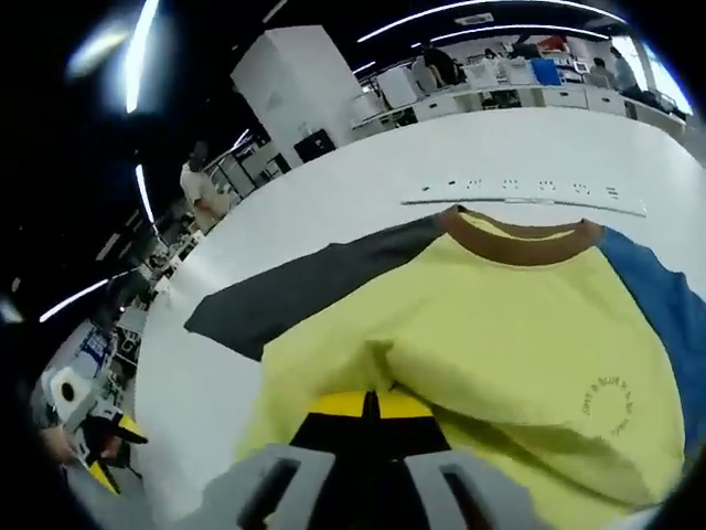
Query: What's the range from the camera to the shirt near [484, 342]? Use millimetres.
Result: approximately 111mm
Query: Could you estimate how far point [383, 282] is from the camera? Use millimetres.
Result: approximately 184mm
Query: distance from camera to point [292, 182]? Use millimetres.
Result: approximately 799mm
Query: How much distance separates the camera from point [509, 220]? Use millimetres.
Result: approximately 173mm
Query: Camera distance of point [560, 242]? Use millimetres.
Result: approximately 116mm
